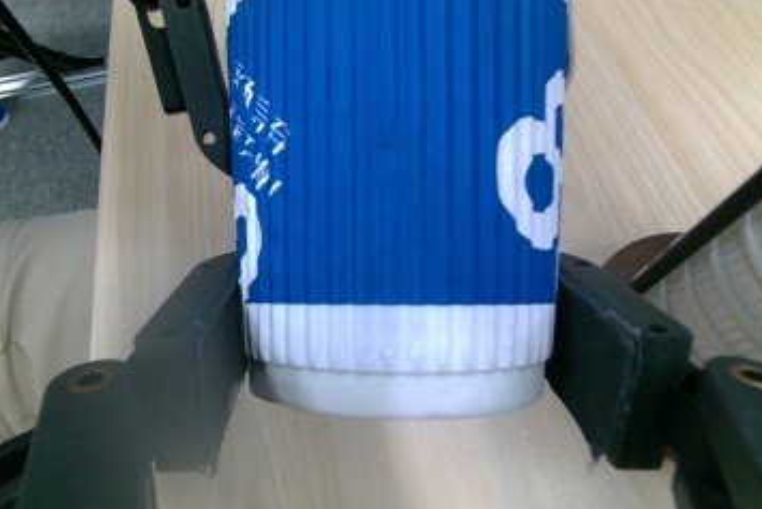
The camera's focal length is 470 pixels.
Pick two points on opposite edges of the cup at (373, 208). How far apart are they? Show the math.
Physical size ≈ 5.3 cm
Opposite edges: (235, 208), (559, 208)
Apparent size = 559 − 235 = 324 px
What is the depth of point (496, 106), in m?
0.068
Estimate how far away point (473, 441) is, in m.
0.195
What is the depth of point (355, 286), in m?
0.072
